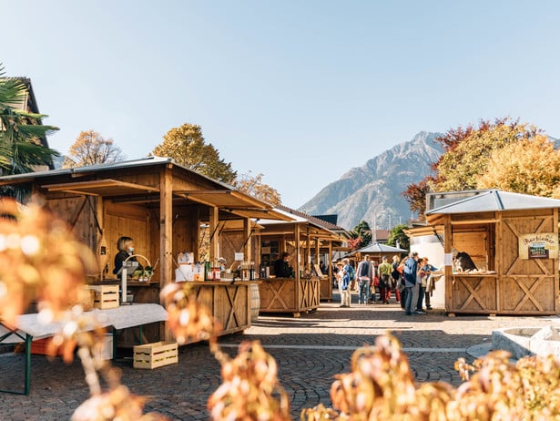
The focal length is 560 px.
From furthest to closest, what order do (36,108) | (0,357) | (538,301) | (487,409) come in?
1. (36,108)
2. (538,301)
3. (0,357)
4. (487,409)

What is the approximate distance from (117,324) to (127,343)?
1.67 meters

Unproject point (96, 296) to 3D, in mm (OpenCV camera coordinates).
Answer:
(-2673, 1251, 8133)

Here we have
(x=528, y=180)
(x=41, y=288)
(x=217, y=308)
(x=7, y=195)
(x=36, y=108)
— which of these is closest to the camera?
(x=41, y=288)

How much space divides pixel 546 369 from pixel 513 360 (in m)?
5.73

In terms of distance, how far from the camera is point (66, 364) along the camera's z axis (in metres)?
8.41

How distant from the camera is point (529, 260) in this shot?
15.4m

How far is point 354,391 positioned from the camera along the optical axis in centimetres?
188

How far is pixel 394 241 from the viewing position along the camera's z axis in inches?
2542

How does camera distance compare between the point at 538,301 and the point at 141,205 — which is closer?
the point at 141,205

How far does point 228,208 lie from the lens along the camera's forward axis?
12719 millimetres

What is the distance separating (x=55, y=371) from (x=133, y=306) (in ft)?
4.65

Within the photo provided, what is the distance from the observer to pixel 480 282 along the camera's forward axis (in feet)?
51.9

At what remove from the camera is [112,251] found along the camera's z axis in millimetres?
11516

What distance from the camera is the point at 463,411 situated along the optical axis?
2.04 meters

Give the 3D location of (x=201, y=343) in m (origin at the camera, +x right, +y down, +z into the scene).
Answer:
(-1.54, 2.60, 11.00)

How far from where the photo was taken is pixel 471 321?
14594 mm

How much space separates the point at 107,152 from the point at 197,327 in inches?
1812

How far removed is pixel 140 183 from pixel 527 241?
35.6 ft

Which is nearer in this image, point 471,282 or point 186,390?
point 186,390

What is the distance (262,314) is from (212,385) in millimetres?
10772

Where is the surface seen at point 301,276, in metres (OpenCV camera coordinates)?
(0.73, 2.20, 18.67)

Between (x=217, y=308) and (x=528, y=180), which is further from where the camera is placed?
(x=528, y=180)
